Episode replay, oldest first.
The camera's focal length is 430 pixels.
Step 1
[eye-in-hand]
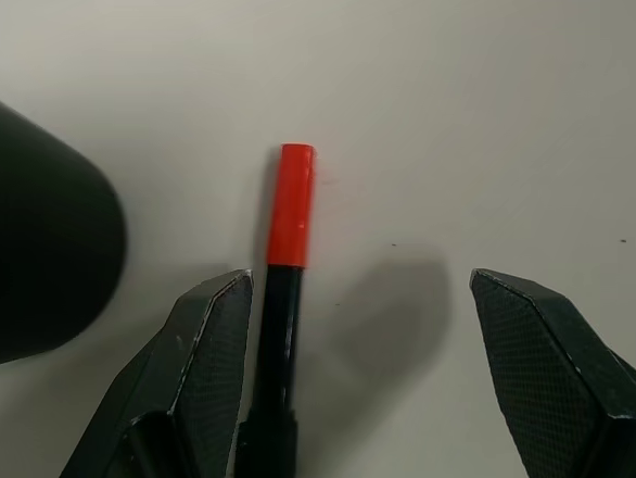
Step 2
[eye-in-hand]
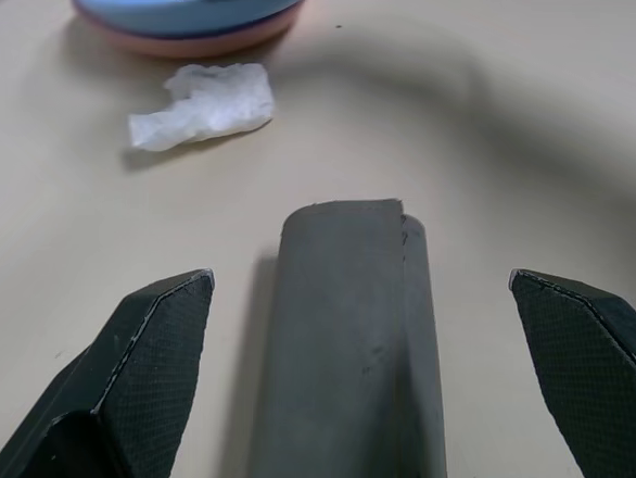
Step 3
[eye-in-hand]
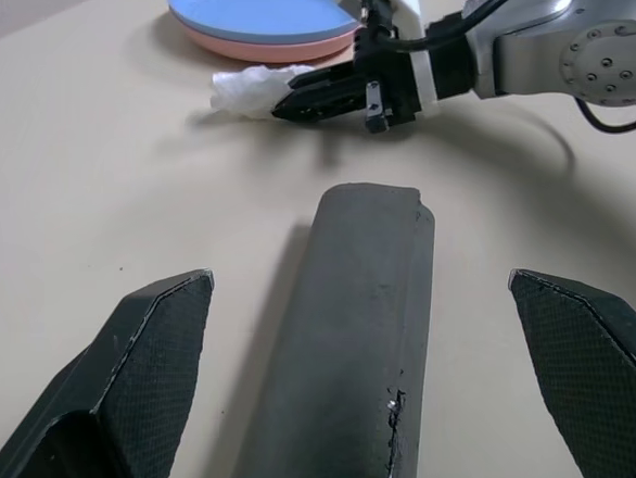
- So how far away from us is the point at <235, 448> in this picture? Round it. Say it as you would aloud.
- Seventeen centimetres.
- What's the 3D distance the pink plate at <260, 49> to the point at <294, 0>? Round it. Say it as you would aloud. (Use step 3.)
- Sixteen centimetres.
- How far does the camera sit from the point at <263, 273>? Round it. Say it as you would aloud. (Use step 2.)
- Twenty centimetres.
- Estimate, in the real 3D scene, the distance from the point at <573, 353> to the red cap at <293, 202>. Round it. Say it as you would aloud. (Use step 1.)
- Seven centimetres.
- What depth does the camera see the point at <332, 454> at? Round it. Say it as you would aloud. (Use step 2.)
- Twelve centimetres.
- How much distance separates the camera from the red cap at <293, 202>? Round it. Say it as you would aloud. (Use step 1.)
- Eleven centimetres.
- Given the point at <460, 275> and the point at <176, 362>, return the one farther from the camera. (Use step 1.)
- The point at <460, 275>.
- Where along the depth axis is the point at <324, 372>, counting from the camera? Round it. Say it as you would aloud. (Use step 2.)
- Thirteen centimetres.
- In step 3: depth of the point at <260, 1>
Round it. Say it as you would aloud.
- Forty-seven centimetres.
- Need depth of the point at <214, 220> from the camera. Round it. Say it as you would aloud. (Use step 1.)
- Twelve centimetres.
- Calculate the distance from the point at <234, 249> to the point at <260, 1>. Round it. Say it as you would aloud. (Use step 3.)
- Thirty-five centimetres.
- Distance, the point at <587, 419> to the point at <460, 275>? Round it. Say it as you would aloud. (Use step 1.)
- Five centimetres.
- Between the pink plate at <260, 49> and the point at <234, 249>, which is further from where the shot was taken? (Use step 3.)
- The pink plate at <260, 49>.
